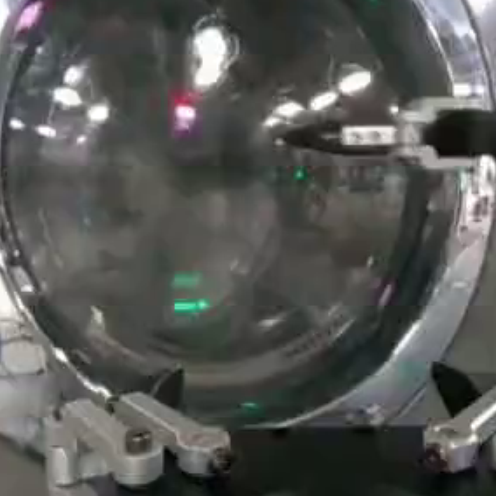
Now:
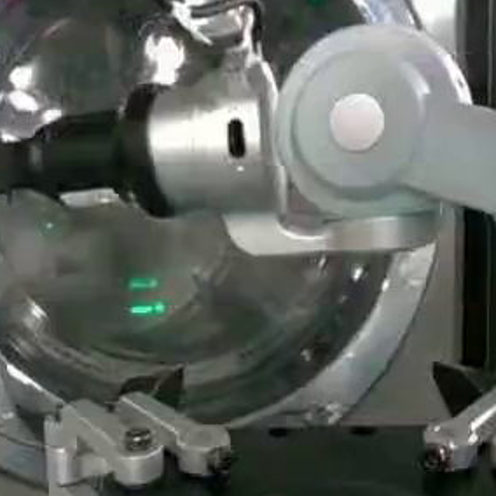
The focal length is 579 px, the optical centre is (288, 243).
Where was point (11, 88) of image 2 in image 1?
[62, 85]
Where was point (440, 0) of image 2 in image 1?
out of view
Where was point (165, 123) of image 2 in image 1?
moved
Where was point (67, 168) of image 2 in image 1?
moved
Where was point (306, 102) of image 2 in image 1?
moved
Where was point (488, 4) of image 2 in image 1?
out of view
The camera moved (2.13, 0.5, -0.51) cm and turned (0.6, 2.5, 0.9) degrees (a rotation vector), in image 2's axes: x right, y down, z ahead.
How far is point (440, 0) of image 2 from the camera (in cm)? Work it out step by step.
In image 1: out of view, so can't triangulate
Depth by eye ≈ 62.9 cm
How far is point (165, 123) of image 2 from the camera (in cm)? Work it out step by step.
In image 1: it moved, so can't triangulate
Depth by eye ≈ 27.7 cm
